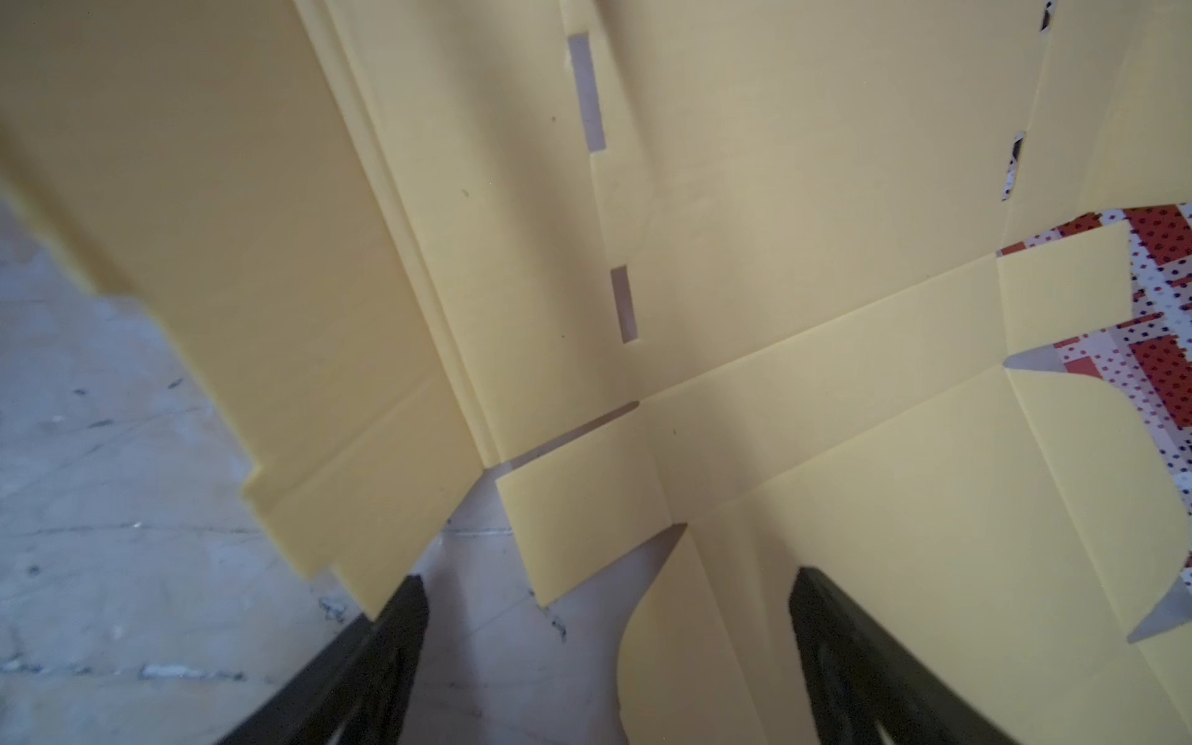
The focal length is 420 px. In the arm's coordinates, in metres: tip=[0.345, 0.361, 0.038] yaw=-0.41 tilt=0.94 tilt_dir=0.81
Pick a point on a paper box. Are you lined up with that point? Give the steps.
Paper box: at (773, 193)
Going straight down, the gripper lands at: (558, 592)
Offset right in the picture: about 0.034 m
Offset up in the picture: about 0.094 m
Picture right, in the arm's axes = (cos(yaw), sin(yaw)) = (cos(-0.41), sin(-0.41)) = (0.917, -0.399)
Picture up, in the arm's axes = (-sin(yaw), cos(yaw)) = (0.399, 0.917)
Move = offset right * picture right + offset up * picture up = 0.034 * (0.917, -0.399) + 0.094 * (0.399, 0.917) = (0.069, 0.073) m
Target = tip + move = (0.345, 0.361) + (0.069, 0.073) = (0.414, 0.434) m
Length of the move = sqrt(0.069^2 + 0.073^2) = 0.100 m
Lined up (within 0.02 m)? 0.100 >= 0.02, so no
